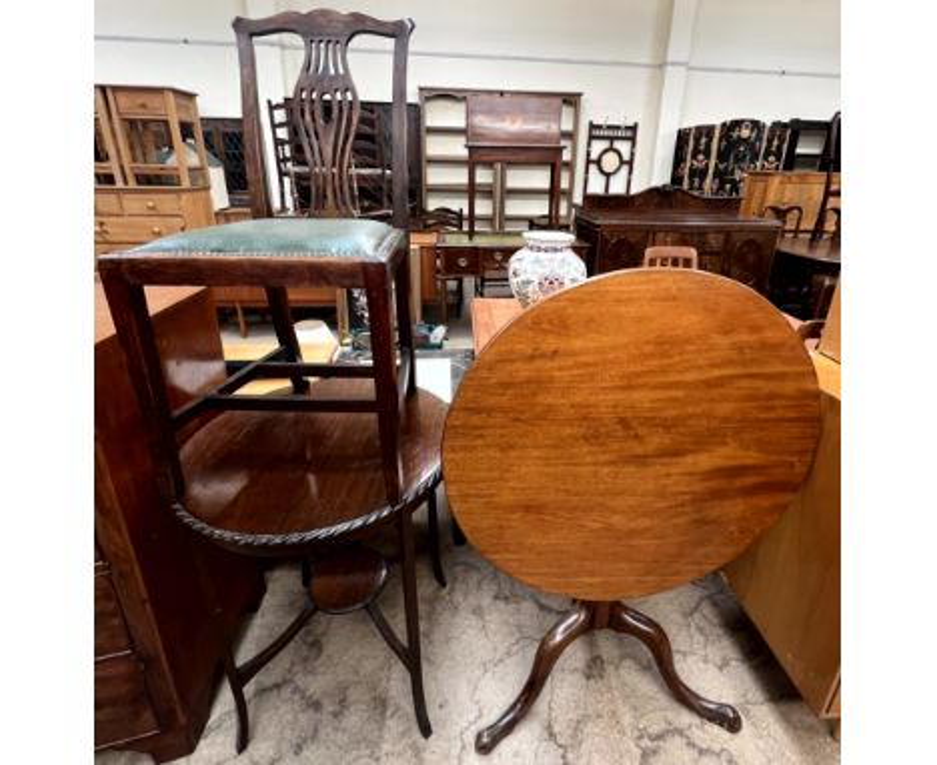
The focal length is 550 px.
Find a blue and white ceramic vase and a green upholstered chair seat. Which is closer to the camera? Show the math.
Blue and white ceramic vase: at (545, 265), depth ≈ 165.4 cm
Green upholstered chair seat: at (287, 239), depth ≈ 100.6 cm
Comparison: 100.6 < 165.4
Closer: green upholstered chair seat
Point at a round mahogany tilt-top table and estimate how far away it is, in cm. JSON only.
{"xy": [627, 449], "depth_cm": 103.0}
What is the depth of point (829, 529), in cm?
125.8
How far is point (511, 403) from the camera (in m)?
0.983
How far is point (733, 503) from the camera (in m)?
1.110
